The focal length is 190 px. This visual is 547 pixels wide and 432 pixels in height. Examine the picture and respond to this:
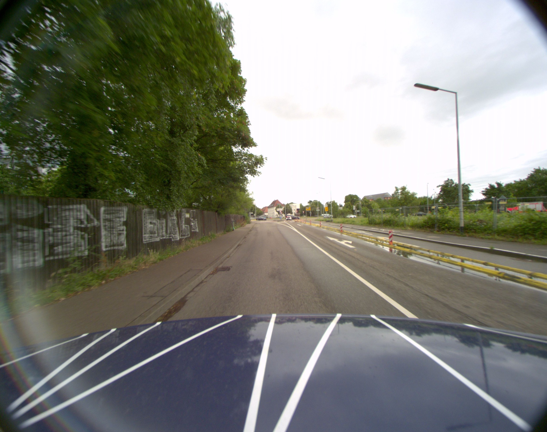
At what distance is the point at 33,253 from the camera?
372 cm

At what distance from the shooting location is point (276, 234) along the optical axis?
17804 mm

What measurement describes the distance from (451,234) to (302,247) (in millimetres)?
9812

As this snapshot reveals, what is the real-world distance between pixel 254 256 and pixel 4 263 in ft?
20.8

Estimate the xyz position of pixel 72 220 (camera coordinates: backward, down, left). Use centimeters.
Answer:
(-445, 5, 468)

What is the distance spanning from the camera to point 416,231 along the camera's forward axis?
1464cm

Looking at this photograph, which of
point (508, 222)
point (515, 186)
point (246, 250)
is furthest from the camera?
point (515, 186)

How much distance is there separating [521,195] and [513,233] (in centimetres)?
8702

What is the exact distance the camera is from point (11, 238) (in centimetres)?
343

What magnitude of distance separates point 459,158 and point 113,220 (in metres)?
16.5

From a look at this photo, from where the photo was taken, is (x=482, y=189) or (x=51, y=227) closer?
(x=51, y=227)

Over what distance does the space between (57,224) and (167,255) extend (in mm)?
3335

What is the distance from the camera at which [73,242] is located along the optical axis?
14.7ft

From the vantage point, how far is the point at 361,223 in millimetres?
24841

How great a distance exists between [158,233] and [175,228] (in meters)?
1.23

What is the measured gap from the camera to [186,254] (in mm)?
8526

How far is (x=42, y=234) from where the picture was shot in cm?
389

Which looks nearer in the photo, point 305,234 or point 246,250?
point 246,250

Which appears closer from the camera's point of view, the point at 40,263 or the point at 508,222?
the point at 40,263

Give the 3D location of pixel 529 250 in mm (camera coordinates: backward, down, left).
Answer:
(-7447, 1248, -9877)

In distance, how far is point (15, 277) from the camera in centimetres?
342

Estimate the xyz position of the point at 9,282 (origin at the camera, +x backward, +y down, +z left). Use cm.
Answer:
(-340, 113, 469)

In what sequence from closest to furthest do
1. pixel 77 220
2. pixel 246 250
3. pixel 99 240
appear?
pixel 77 220 < pixel 99 240 < pixel 246 250
